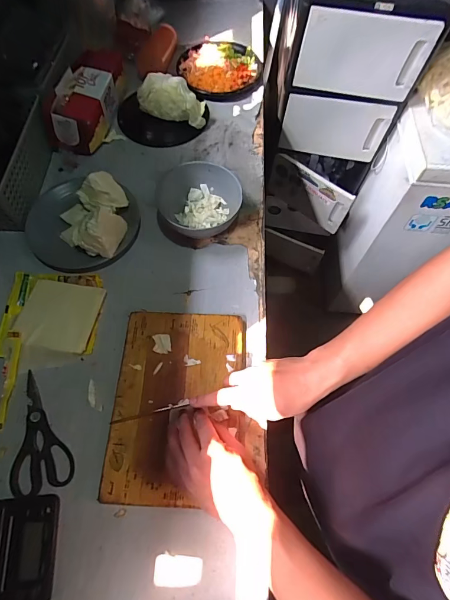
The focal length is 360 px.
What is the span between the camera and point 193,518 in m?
0.508

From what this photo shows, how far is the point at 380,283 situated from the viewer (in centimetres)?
137.9

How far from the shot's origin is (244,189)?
2.585 ft

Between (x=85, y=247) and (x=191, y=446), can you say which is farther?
(x=85, y=247)

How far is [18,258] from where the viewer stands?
70.7 cm

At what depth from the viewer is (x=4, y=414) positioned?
1.878 feet

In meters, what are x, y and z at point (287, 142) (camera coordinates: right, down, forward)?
(0.197, -0.494, 1.116)

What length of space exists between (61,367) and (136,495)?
241 mm

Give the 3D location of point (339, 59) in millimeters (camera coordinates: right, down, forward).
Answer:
(280, -585, 869)

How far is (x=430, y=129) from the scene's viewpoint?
93.9cm

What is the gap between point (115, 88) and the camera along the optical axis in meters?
0.872

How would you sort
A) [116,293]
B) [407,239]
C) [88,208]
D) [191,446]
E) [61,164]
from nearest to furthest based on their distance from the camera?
[191,446], [116,293], [88,208], [61,164], [407,239]

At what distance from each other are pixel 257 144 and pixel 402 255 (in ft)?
2.190

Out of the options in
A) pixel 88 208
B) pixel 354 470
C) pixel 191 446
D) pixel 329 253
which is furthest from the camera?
pixel 329 253

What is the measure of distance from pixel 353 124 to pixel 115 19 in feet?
2.350

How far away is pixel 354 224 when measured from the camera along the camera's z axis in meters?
1.322

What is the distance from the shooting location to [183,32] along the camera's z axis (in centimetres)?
121.4

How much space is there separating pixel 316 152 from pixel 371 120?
0.564 feet

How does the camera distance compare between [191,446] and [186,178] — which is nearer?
[191,446]

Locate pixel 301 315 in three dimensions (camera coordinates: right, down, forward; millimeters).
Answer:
(362, 71, 1691)

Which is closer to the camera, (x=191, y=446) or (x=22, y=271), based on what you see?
(x=191, y=446)

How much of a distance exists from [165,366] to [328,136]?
85.8 cm

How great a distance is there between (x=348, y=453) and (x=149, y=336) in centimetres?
35.9
